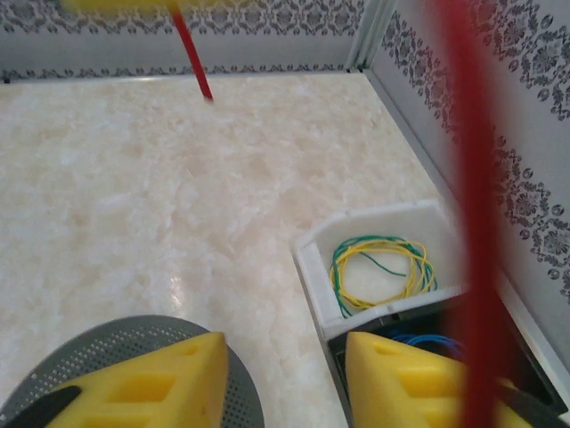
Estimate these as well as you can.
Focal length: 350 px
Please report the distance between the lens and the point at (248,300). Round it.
around 16 inches

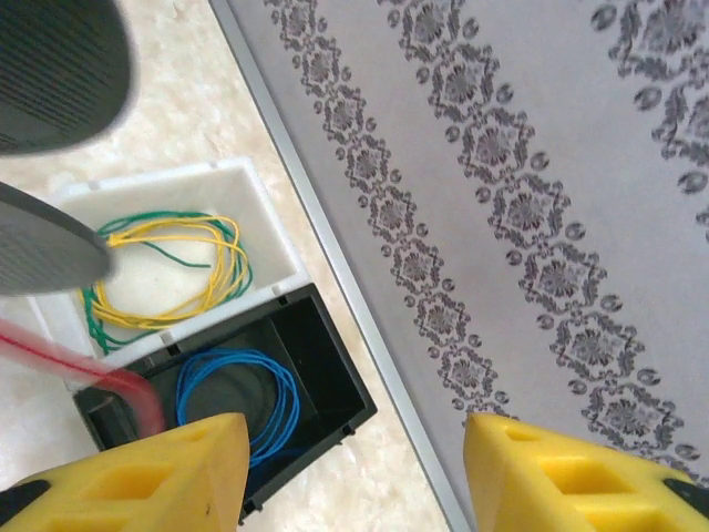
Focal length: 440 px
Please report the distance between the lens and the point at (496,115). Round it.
around 14 inches

